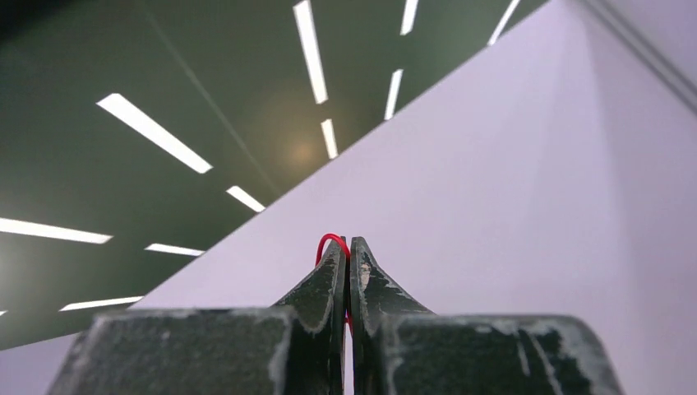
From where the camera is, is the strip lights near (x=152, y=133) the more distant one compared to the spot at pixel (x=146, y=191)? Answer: Nope
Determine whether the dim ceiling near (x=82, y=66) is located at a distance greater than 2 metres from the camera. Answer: Nope
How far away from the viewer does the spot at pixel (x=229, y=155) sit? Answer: 2.31 metres
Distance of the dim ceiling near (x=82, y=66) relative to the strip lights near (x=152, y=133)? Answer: 0.50 metres
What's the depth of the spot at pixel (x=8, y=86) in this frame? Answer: 1.22 metres
